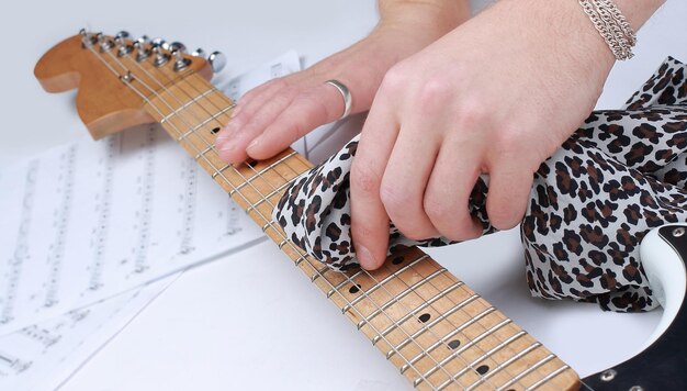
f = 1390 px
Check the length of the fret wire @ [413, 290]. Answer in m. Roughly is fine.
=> 0.05 m
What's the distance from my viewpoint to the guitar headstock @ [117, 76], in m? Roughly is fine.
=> 0.91 m
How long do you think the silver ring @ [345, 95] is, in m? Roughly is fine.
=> 0.02 m
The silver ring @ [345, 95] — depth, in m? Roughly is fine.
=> 0.83 m
